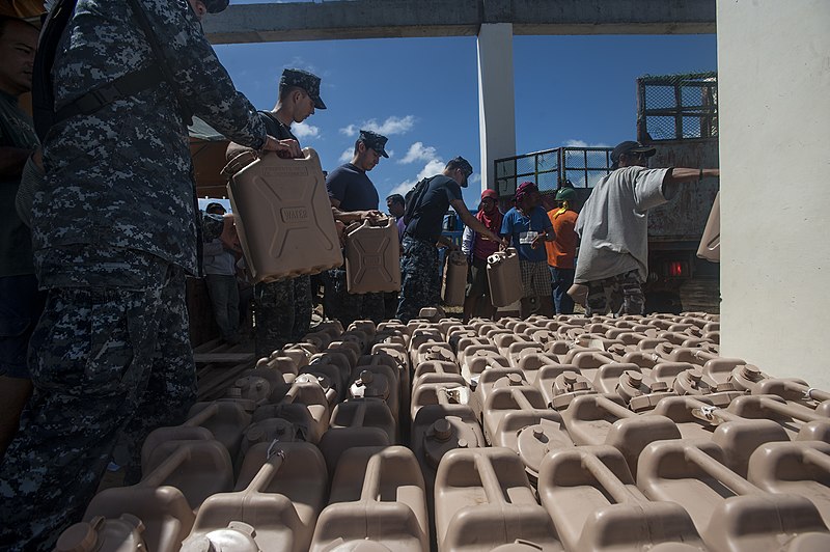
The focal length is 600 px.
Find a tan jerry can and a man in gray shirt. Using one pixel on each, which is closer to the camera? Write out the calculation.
Tan jerry can: pixel (282, 215), depth ≈ 234.5 cm
Man in gray shirt: pixel (624, 228), depth ≈ 363.6 cm
Comparison: 234.5 < 363.6
Closer to the camera: tan jerry can
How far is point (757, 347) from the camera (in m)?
2.23
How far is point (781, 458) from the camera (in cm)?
144.4
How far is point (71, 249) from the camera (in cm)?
163.7
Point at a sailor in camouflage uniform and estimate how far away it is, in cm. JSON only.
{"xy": [285, 293], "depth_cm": 311.0}
